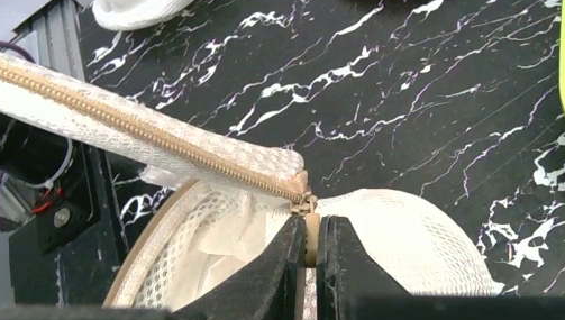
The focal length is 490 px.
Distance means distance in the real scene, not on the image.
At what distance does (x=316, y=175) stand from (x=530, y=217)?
0.542ft

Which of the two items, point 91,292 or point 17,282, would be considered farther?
point 17,282

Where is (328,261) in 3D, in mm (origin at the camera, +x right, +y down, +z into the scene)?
(10, 22, 103)

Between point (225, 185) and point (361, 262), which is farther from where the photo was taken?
point (225, 185)

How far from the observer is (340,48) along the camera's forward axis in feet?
1.456

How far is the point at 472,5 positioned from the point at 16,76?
36.4 centimetres

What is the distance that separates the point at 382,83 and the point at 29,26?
23.48 inches

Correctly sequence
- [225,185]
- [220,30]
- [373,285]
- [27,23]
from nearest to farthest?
[373,285]
[225,185]
[220,30]
[27,23]

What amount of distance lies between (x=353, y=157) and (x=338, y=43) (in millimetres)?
125

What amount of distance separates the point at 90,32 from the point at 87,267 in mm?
344

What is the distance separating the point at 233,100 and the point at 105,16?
0.230m

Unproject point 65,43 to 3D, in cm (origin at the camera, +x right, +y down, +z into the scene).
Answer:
(-28.9, -15.7, 69.7)

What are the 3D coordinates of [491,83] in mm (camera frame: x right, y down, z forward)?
(158, -58, 353)

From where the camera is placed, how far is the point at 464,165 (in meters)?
0.333

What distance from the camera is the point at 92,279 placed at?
0.462 meters

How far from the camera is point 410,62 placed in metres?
0.400

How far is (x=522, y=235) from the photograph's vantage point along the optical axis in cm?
29.3

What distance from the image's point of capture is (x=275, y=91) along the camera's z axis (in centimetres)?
45.9

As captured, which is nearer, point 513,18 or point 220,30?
point 513,18

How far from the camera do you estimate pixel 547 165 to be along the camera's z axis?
0.305 meters

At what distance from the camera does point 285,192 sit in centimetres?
15.5

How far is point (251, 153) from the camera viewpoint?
0.161m

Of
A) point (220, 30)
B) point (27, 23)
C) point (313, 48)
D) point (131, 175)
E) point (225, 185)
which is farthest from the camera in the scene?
point (27, 23)
